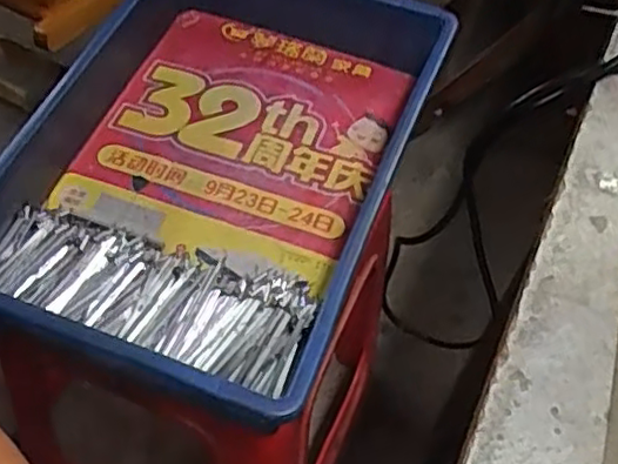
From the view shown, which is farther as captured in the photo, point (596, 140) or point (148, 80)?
point (148, 80)

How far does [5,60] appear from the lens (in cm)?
114.5

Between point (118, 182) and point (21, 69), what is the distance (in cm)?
64.6

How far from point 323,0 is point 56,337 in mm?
418

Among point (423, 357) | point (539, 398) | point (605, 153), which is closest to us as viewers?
point (539, 398)

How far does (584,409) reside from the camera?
1.217 feet

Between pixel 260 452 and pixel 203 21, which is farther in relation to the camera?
pixel 203 21

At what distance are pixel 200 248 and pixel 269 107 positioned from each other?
6.50 inches

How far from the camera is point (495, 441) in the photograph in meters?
0.36

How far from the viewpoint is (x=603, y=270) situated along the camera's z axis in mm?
416

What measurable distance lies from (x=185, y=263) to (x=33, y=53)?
0.75m

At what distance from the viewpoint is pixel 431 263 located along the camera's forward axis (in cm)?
115.9

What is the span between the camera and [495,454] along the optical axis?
0.35 m

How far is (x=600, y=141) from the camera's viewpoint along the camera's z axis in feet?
1.53

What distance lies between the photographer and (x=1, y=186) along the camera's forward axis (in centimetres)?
55.1

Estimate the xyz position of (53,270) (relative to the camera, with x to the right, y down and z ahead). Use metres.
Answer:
(-0.190, 0.028, 0.538)

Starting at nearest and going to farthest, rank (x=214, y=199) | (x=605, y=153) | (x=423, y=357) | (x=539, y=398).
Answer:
(x=539, y=398)
(x=605, y=153)
(x=214, y=199)
(x=423, y=357)

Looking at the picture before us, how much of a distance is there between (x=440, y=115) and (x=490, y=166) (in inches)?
5.73

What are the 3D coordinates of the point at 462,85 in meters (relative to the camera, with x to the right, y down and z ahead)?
(0.222, -0.215, 1.146)

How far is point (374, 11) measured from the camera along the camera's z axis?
2.363 ft

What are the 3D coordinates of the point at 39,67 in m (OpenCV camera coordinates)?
(-0.428, -0.262, 1.164)

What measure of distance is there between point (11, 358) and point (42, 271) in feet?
0.76

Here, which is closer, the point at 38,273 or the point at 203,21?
the point at 38,273
